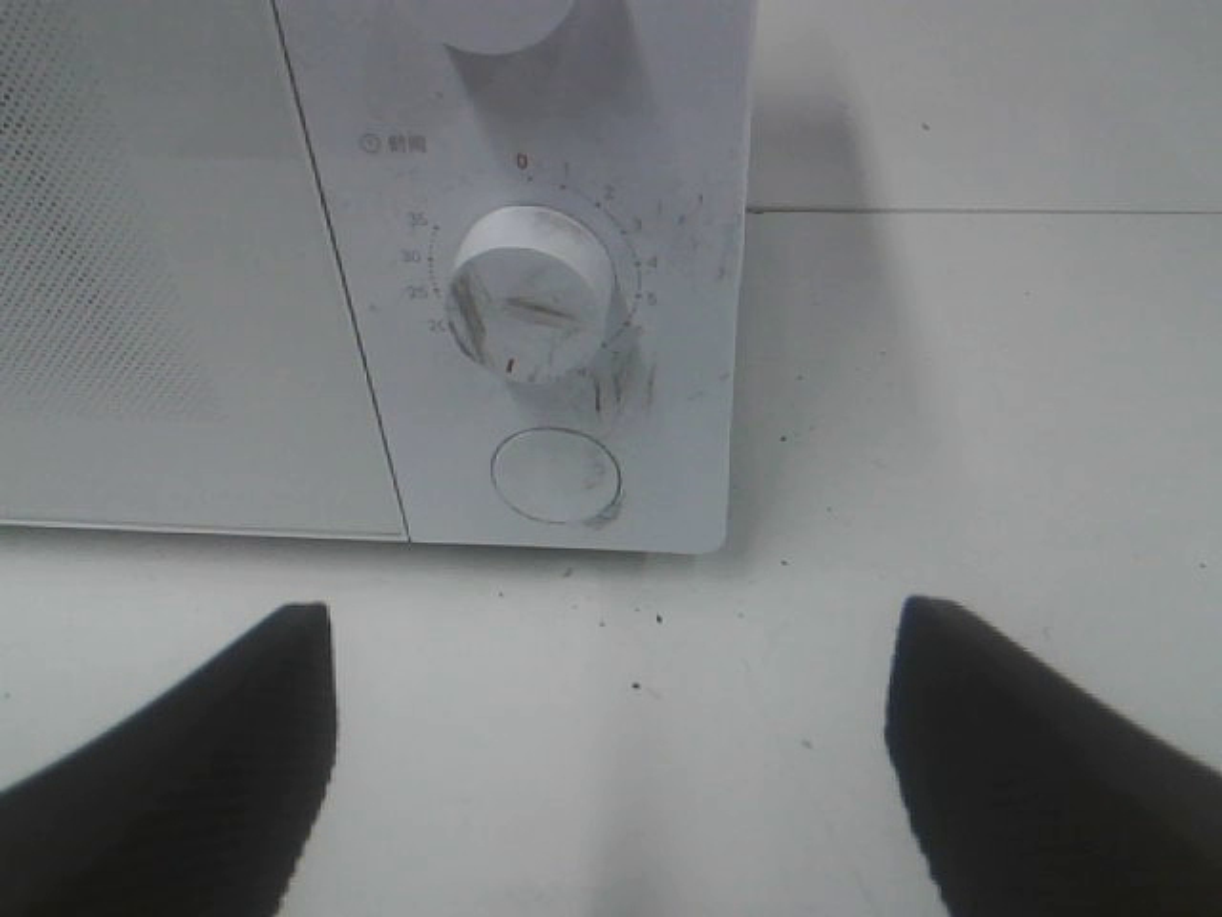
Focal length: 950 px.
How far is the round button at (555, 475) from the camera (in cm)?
26.4
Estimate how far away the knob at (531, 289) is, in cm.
21.4
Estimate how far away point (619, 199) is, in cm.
20.7
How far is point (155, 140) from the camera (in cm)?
21.0
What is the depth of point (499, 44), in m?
0.172
